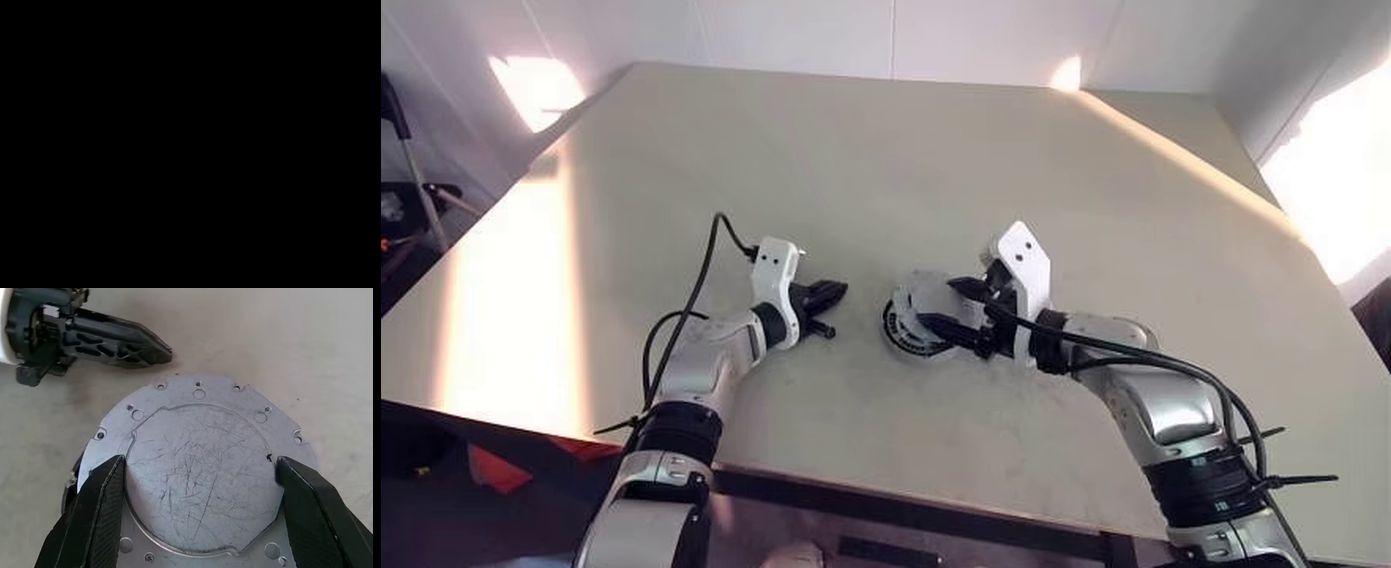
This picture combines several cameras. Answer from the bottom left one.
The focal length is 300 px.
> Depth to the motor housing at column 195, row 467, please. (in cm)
It's about 10.3 centimeters away.
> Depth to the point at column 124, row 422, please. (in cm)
It's about 11.4 centimeters away.
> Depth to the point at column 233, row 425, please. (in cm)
It's about 11.2 centimeters away.
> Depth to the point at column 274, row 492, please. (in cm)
It's about 10.0 centimeters away.
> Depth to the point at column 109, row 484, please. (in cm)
It's about 8.5 centimeters away.
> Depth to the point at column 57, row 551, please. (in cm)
It's about 6.3 centimeters away.
